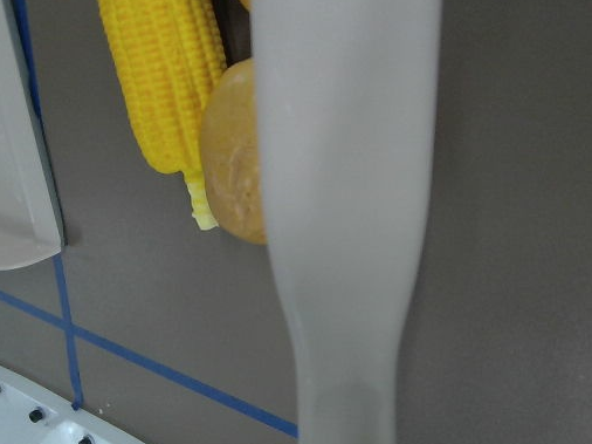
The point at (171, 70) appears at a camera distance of 9 in.
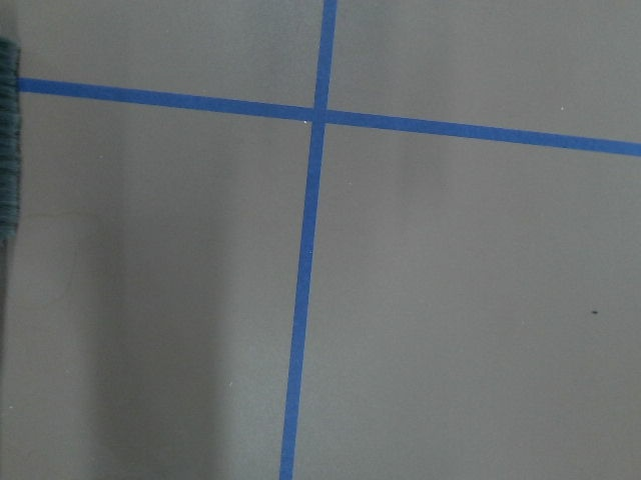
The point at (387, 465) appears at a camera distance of 14 in.
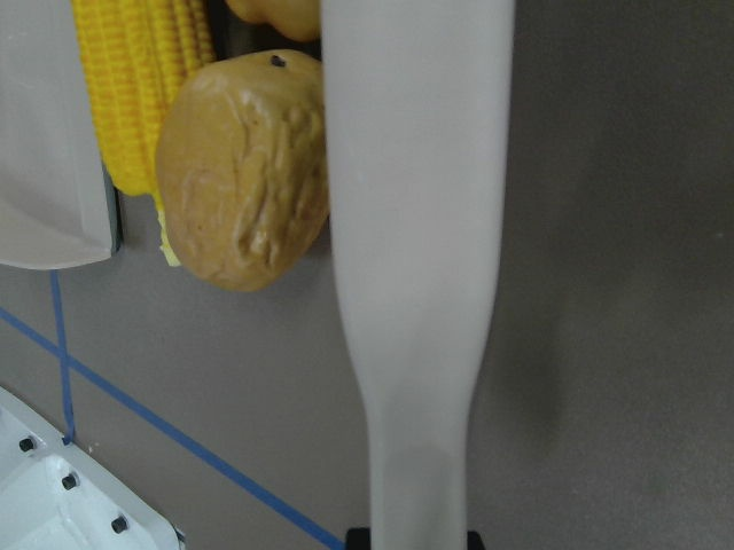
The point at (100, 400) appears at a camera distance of 15 in.
